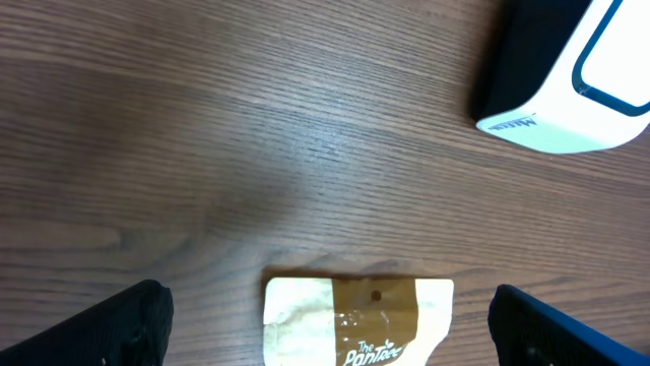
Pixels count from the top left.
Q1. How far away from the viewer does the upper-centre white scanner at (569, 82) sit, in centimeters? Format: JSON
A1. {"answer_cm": 18.0}

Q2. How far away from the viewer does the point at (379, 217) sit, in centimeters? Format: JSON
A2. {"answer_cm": 23.8}

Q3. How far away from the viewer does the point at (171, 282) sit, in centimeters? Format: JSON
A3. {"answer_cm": 20.6}

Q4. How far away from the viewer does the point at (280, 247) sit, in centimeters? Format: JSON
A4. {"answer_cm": 22.2}

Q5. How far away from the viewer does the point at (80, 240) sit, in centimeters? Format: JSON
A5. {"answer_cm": 18.8}

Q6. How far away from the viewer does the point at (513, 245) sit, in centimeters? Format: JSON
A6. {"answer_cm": 27.7}

